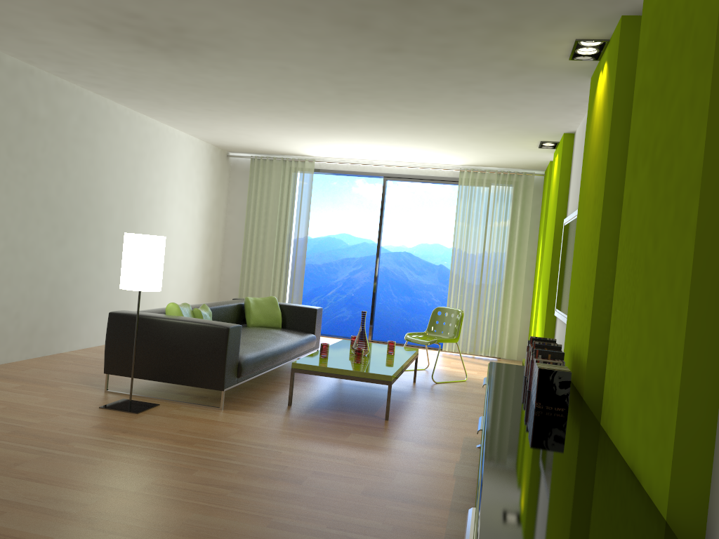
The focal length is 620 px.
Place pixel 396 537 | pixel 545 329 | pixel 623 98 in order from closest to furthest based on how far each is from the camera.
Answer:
pixel 396 537 → pixel 623 98 → pixel 545 329

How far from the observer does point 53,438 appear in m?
3.65

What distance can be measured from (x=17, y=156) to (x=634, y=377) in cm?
525

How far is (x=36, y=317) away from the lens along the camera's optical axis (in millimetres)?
5823

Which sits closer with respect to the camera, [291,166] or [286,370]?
[286,370]

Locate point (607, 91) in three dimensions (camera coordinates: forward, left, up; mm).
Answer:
(3574, -1421, 1022)

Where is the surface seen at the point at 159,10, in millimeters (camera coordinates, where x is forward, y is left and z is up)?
(3874, 1243, 1610)

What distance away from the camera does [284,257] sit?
30.3 ft

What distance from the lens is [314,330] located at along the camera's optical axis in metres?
6.86

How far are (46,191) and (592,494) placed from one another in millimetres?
5512

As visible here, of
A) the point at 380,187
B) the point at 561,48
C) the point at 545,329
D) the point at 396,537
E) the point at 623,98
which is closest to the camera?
the point at 396,537

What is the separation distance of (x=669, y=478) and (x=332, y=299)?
1364 centimetres

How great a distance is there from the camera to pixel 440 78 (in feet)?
15.6

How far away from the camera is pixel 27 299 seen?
568 centimetres

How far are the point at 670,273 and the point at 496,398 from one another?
1401 millimetres

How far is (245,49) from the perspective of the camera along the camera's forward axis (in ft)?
14.7

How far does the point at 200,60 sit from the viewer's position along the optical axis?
15.9 ft

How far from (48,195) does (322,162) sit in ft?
13.7

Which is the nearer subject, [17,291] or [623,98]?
[623,98]

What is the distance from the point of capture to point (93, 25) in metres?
4.26

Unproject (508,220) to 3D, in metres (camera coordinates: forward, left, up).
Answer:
(8.59, -2.05, 0.68)

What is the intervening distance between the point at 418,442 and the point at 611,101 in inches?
97.2
